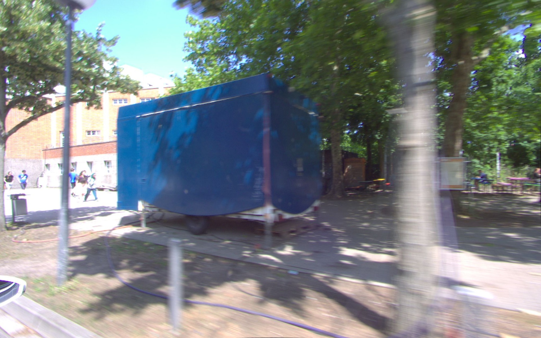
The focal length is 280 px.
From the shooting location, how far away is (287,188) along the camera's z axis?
17.6 ft

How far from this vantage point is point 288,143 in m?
5.40

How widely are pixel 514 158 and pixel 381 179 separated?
10329 millimetres

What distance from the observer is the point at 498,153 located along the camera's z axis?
18069mm

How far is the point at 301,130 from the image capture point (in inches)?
234

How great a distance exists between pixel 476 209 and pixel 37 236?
12.6 m

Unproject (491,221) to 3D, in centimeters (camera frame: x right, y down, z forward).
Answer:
(569, 118, 715)

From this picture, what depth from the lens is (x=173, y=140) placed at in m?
6.07

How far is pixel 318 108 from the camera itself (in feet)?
22.7

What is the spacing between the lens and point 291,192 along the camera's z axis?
5.51m

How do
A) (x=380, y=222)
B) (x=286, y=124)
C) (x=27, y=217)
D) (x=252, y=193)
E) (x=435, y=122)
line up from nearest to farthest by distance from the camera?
(x=435, y=122)
(x=252, y=193)
(x=286, y=124)
(x=380, y=222)
(x=27, y=217)

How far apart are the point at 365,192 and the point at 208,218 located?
49.8 feet

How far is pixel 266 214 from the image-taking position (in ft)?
16.2

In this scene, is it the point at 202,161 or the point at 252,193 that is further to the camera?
the point at 202,161

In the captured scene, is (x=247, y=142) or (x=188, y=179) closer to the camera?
(x=247, y=142)

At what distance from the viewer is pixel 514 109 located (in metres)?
10.9

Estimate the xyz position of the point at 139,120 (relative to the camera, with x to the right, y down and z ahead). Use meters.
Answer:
(-3.21, -1.27, 6.76)

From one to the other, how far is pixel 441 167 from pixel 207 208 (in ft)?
14.0

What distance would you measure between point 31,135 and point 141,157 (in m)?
32.9

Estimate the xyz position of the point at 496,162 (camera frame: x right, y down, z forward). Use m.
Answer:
(15.94, -0.80, 19.53)

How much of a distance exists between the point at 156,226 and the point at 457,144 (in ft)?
28.0

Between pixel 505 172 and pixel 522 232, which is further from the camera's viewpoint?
pixel 505 172

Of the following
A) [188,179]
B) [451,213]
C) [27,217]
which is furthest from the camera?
[27,217]
